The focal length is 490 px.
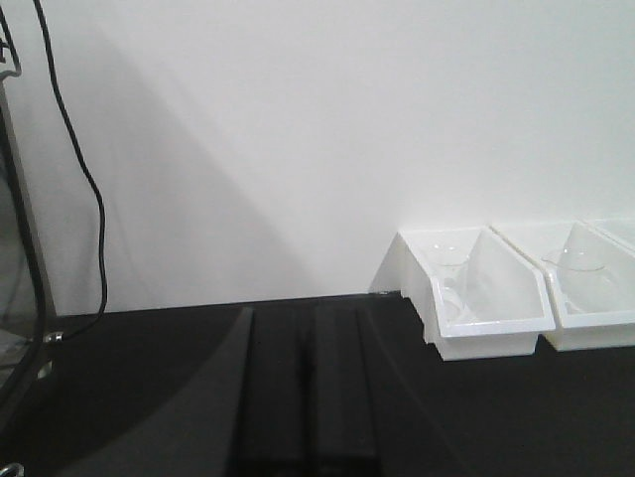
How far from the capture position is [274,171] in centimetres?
78.2

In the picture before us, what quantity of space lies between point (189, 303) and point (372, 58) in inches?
19.80

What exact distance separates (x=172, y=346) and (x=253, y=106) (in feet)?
1.253

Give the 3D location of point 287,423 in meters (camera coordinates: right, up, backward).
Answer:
(-0.003, -0.032, -0.075)

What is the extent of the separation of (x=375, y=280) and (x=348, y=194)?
168 mm

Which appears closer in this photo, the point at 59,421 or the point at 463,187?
the point at 59,421

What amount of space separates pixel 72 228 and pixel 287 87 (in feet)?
1.333

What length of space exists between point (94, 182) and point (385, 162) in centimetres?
44.7

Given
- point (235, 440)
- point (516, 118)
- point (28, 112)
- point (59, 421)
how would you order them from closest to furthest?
point (235, 440)
point (59, 421)
point (28, 112)
point (516, 118)

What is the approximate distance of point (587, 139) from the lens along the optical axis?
804 millimetres

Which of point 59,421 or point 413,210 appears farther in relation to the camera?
point 413,210

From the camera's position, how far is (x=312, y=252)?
0.834 m

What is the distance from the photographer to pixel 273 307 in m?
0.838

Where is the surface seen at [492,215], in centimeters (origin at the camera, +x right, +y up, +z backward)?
(31.7, 0.2, -83.8)

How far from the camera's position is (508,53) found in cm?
74.8

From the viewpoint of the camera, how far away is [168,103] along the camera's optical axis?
0.736 m

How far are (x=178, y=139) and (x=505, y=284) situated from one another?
54.1 centimetres

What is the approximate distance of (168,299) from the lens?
0.839m

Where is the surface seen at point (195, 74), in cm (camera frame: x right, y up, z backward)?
(-16.4, 21.0, -72.6)

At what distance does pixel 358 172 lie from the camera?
0.793 meters

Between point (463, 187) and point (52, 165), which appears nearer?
point (52, 165)

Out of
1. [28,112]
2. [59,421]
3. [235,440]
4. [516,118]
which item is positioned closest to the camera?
[235,440]

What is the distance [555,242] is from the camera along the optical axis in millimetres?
848
